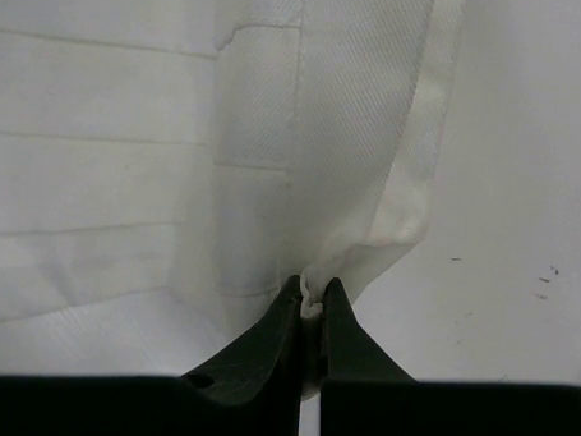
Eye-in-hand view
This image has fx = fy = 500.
Operator: What's the 3D distance pixel 346,164 to pixel 28,260?
Robot: 19 cm
Operator: Depth to pixel 341,177, please.
Robot: 26 cm
Operator: how far away is pixel 148,62 from the camera in this shot
Robot: 27 cm
